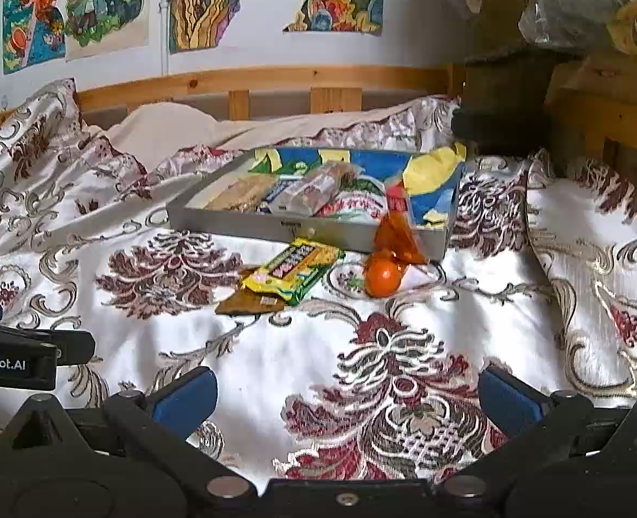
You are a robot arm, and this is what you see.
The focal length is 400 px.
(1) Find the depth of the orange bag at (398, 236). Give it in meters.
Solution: The camera is 0.375 meters from the orange bag at (398, 236).
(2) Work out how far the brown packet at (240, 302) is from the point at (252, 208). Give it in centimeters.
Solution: roughly 17.5 centimeters
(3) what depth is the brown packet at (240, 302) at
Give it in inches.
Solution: That's 14.0 inches.
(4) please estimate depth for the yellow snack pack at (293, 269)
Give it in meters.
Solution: Around 0.384 meters.
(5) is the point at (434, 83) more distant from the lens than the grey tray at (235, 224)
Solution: Yep
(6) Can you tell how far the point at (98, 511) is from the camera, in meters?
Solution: Approximately 0.044 meters.
